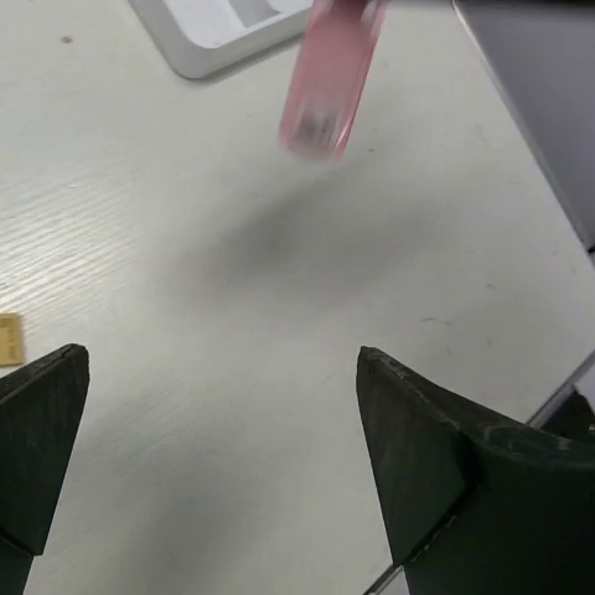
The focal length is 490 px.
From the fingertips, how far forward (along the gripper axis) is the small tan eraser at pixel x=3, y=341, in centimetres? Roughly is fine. 9 cm.
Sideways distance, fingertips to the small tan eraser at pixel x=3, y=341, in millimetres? Left 142 mm.
